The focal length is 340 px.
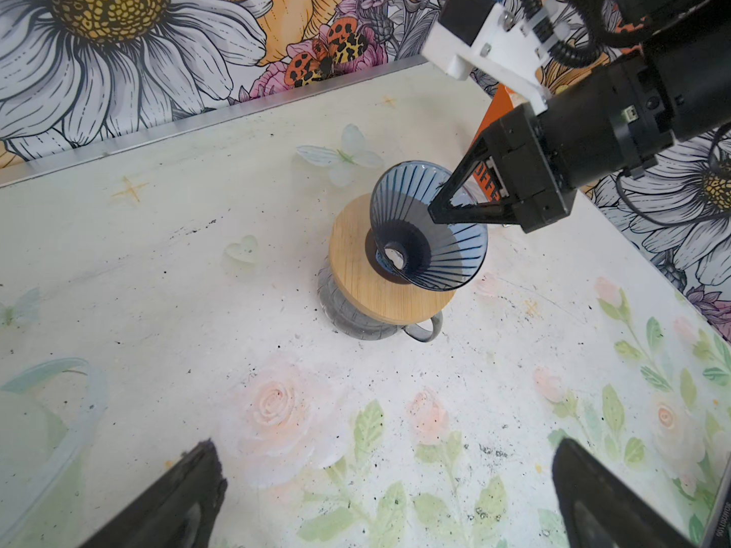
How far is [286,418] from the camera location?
323mm

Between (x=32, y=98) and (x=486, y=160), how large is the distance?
17.41 inches

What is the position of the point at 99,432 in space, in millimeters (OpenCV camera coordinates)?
(-213, 120, 294)

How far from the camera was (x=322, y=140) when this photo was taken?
0.48 metres

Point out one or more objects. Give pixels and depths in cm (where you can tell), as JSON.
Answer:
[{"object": "glass server", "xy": [352, 324]}, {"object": "round wooden collar", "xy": [362, 286], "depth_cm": 27.5}]

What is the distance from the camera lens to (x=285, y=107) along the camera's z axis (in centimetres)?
49.2

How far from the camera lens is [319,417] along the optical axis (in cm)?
32.9

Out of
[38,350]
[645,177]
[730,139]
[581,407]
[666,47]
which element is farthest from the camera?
[645,177]

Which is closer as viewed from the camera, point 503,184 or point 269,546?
point 503,184

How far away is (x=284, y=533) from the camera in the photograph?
287 millimetres

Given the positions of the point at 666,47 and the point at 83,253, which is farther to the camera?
the point at 83,253

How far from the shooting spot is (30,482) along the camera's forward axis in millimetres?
274

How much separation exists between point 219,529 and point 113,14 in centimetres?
44.7

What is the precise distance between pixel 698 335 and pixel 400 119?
54.5cm

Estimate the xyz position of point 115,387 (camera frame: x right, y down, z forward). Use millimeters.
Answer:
(-212, 90, 309)

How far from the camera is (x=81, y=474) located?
11.06 inches

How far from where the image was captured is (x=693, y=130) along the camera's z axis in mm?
166
